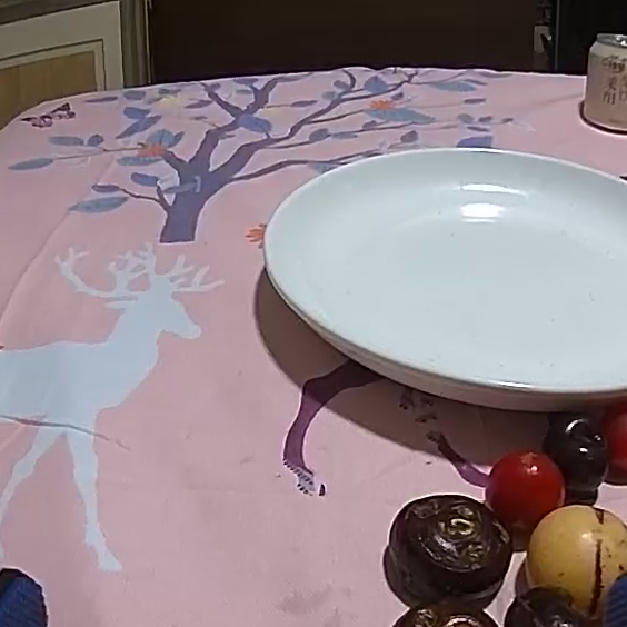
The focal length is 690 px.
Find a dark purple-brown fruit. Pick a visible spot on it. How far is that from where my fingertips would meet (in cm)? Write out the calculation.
Where the fingertips would meet: at (322, 565), depth ≈ 13.1 cm
Dark purple-brown fruit: at (447, 545), depth ≈ 22.3 cm
Ahead = object depth - fingertip depth = 22.3 - 13.1 = 9.2 cm
Right of the fingertips ≈ 4.2 cm
Down from the fingertips ≈ 1.8 cm
Total distance = √(ahead² + right² + down²) = √(9.2² + 4.2² + 1.8²) = 10.3 cm
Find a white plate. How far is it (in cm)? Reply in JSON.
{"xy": [497, 278], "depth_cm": 37.4}
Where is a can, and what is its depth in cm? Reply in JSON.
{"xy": [620, 68], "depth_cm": 55.2}
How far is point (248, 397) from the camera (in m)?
0.313
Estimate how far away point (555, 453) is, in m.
0.254
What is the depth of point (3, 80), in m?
1.297
